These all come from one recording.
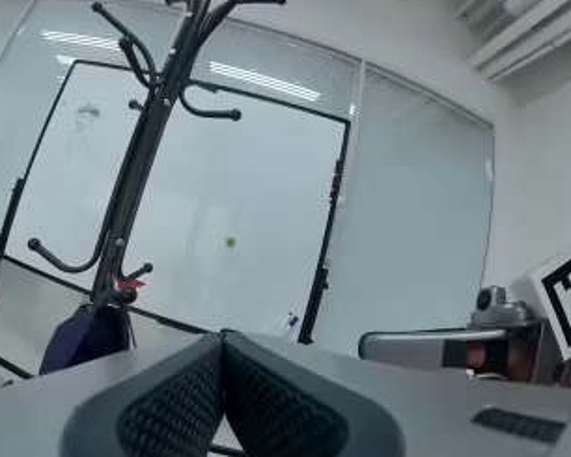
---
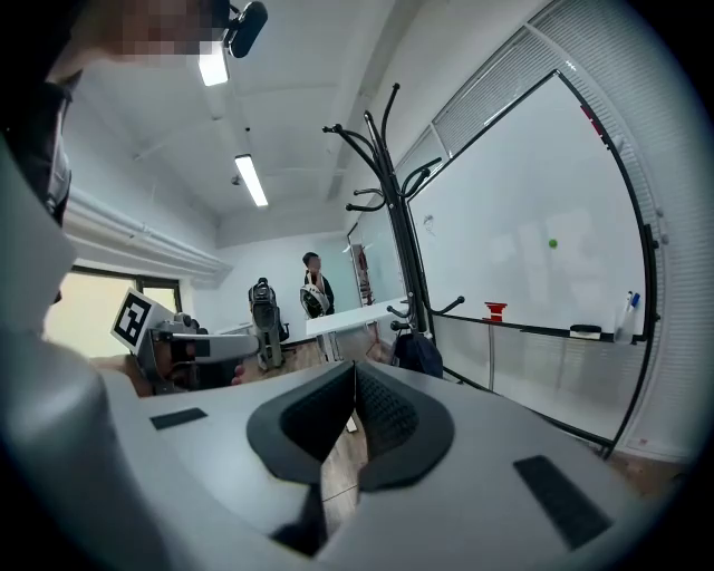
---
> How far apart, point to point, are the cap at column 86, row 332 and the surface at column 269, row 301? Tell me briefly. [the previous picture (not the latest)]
I'd say 71.1 cm.
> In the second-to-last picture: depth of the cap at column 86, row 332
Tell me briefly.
Somewhere near 28.7 cm.
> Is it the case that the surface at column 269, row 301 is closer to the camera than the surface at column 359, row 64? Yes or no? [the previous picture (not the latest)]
Yes.
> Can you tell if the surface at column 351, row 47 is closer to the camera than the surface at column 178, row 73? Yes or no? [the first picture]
No.
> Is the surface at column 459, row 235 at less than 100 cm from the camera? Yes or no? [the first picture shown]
No.
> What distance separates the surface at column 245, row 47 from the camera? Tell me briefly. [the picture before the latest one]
It's about 140.3 cm away.
